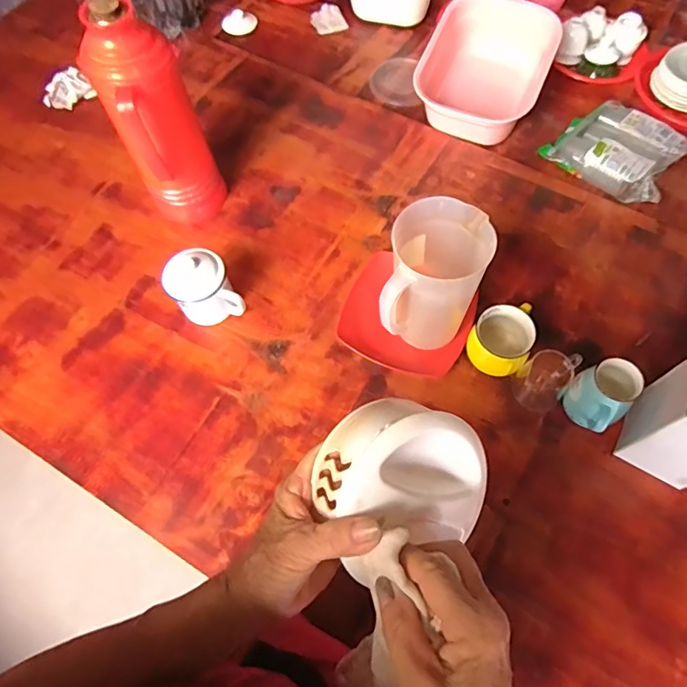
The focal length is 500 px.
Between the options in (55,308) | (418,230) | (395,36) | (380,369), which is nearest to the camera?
(418,230)

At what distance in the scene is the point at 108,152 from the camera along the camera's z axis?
3.578ft

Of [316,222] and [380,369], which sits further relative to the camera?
[316,222]

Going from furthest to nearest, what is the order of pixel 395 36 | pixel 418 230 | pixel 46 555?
pixel 46 555 > pixel 395 36 > pixel 418 230

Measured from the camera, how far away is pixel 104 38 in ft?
2.33

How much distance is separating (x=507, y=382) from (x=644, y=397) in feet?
0.64

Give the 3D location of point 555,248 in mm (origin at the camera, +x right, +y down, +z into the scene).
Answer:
(388, -172, 893)

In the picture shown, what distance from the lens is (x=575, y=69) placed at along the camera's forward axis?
1.11 m

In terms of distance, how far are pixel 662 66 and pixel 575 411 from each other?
0.82 metres

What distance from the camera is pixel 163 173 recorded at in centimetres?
85.4

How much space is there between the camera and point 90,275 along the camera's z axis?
93.7 centimetres

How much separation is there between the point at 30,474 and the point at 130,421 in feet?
2.75

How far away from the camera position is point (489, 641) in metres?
0.25

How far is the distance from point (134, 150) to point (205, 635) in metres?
0.76

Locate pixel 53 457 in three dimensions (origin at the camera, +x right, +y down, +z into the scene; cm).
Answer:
(-44.5, 17.7, 79.4)

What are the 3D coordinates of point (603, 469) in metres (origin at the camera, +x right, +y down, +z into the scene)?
(0.387, 0.187, 0.720)

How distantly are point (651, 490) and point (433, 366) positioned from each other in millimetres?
365

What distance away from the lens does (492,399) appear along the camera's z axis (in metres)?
0.79

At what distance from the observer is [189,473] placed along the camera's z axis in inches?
30.09

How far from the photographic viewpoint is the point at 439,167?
3.245ft

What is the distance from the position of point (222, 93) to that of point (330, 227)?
1.463 ft

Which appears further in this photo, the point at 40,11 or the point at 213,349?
the point at 40,11
